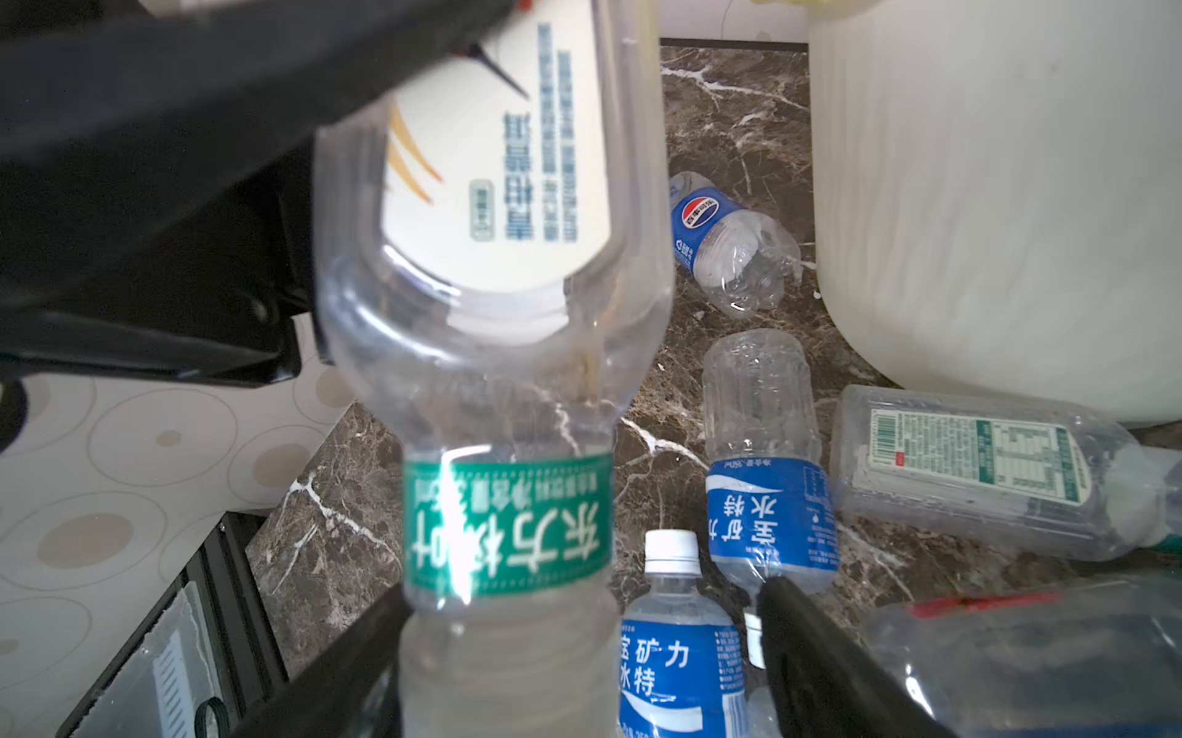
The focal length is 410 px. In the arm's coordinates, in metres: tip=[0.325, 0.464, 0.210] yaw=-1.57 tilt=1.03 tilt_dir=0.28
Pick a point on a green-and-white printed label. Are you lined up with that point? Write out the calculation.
Green-and-white printed label: pixel (470, 555)
Spot straight below the gripper: (585, 601)
Error right in the image ≈ 0.000 m
Error up in the image ≈ 0.006 m
Image right, in the arm's axes = (cos(yaw), sin(yaw)) = (cos(-1.57), sin(-1.57)) = (0.001, -1.000)
Image up, in the arm's axes = (-sin(yaw), cos(yaw)) = (1.000, 0.001)
Move = error right × image right + error up × image up = 0.000 × (0.001, -1.000) + 0.006 × (1.000, 0.001) = (0.006, 0.000) m
Goal = tip + move = (0.325, 0.464) + (0.006, 0.000) = (0.331, 0.464) m
Length of the move = √(0.006² + 0.000²) = 0.006 m
Lined up (within 0.02 m)? 0.006 < 0.02, so yes
